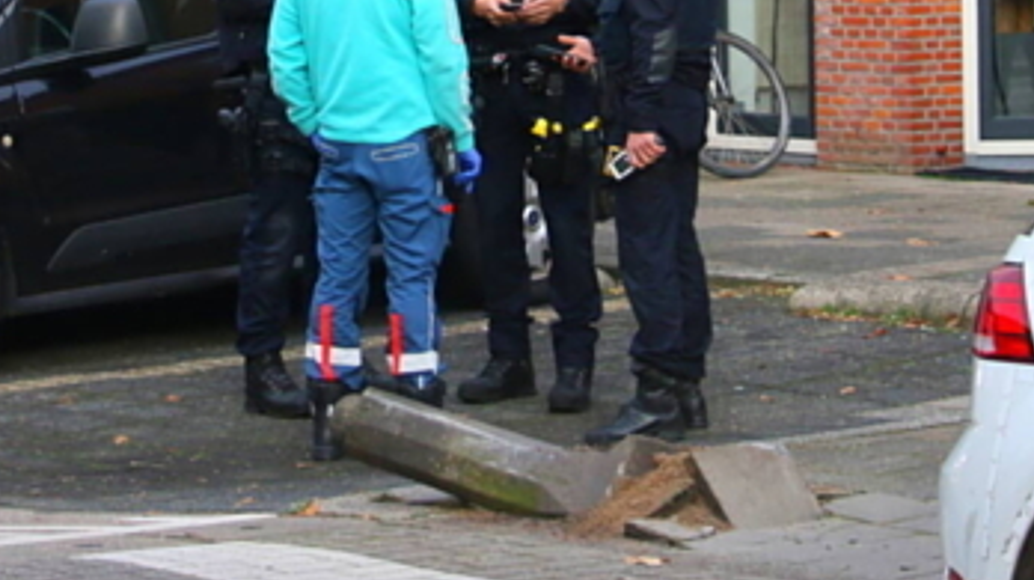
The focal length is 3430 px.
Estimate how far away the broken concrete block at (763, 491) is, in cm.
924.2
